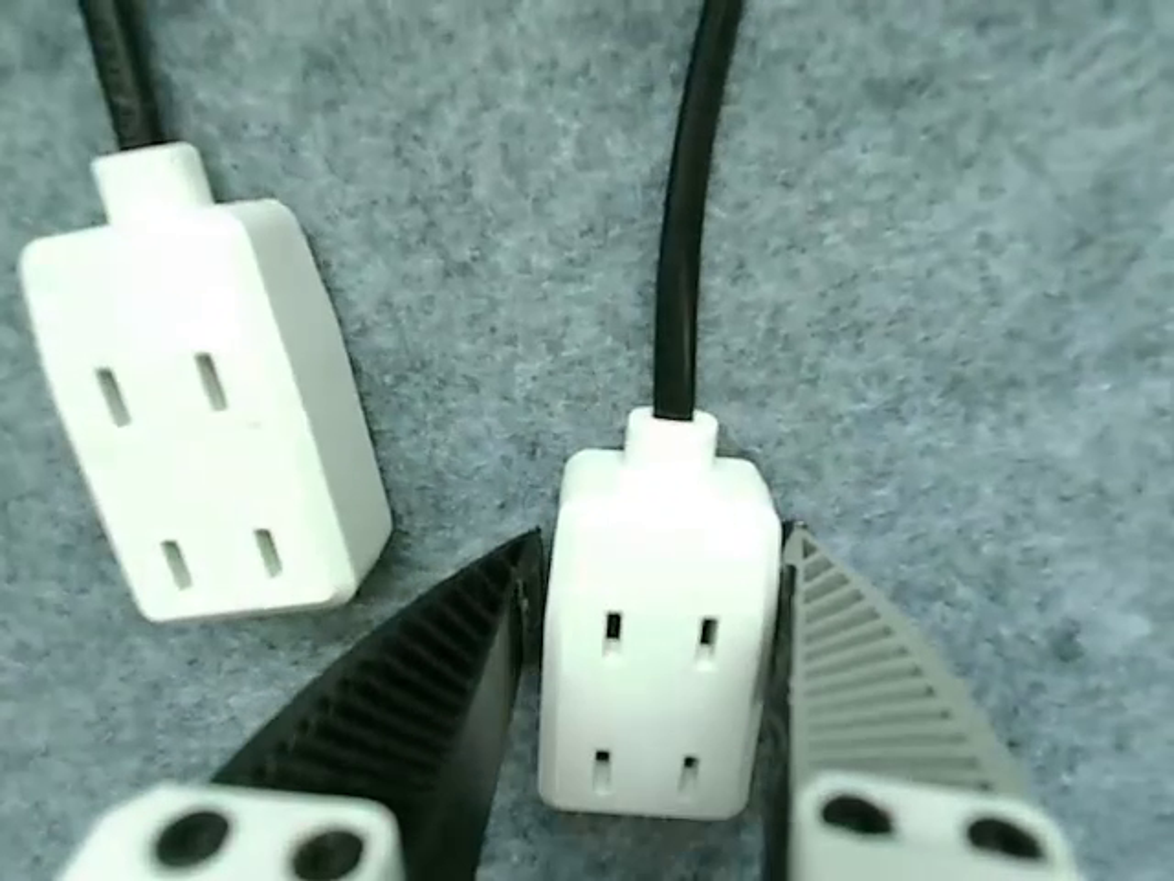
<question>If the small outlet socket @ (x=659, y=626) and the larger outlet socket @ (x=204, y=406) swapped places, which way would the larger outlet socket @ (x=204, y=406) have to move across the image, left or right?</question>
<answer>Right.</answer>
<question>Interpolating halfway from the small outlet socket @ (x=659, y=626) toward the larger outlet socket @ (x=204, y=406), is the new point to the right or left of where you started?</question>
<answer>Left.</answer>
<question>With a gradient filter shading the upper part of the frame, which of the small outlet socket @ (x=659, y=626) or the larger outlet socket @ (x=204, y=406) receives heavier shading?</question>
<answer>The larger outlet socket.</answer>
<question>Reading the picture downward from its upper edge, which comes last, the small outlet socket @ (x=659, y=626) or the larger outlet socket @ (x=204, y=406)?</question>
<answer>The small outlet socket.</answer>
